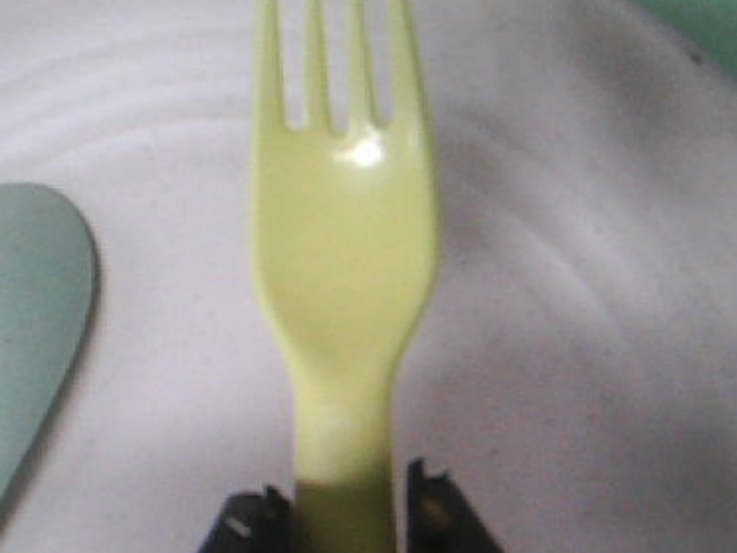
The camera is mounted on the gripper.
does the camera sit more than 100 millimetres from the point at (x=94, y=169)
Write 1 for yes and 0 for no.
1

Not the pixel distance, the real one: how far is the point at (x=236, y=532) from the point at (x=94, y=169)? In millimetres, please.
Best guess: 103 millimetres.

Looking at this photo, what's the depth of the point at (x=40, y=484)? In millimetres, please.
About 176 millimetres.

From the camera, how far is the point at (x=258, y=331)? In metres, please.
Around 0.176 metres.

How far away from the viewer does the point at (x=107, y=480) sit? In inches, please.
Depth: 6.9 inches.

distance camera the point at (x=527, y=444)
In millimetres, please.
Maybe 171 millimetres.

